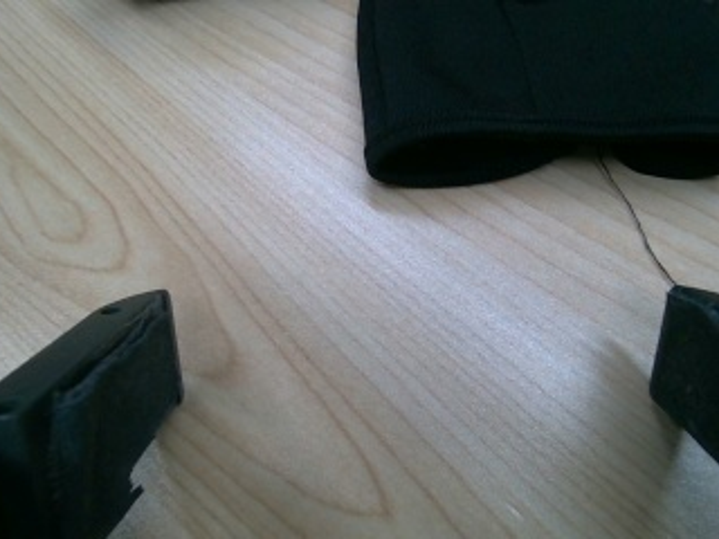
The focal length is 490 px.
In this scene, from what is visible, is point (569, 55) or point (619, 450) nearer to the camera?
point (619, 450)

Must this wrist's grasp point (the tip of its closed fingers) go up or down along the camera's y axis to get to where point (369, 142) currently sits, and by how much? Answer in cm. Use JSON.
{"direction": "up", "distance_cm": 3.6}

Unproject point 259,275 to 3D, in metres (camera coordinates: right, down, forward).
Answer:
(-0.022, 0.001, 0.108)

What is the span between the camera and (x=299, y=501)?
8.6 cm

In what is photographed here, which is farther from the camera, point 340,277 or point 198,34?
point 198,34

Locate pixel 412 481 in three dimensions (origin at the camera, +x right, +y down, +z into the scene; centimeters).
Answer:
(1.0, 3.9, 8.9)

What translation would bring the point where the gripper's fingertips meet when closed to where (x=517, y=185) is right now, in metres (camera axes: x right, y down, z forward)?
(0.027, -0.027, 0.006)

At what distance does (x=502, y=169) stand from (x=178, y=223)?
77mm

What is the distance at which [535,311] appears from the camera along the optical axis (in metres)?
0.103

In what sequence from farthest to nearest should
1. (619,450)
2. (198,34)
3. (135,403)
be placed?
(198,34)
(619,450)
(135,403)

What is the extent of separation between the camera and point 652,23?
0.117m

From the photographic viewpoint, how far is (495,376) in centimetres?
9.7

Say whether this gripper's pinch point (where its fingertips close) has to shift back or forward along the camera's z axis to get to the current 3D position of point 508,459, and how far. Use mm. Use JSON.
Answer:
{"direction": "back", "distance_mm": 22}

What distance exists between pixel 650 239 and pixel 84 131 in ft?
0.468

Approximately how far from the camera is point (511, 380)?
96 mm

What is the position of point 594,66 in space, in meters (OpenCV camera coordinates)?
(0.055, -0.048, 0.113)

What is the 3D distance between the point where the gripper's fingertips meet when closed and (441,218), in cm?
2.0

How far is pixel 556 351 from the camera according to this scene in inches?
3.90

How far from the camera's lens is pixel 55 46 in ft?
0.470

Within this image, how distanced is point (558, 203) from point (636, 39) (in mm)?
44

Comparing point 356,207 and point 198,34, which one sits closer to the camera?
point 356,207

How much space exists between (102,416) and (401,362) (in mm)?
55

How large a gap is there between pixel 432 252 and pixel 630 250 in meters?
0.045

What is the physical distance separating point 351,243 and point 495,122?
0.042 metres

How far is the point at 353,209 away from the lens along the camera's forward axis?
11.5cm

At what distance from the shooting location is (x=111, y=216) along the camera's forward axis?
11.5 cm

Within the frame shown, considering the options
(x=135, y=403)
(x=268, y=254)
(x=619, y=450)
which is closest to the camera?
(x=135, y=403)
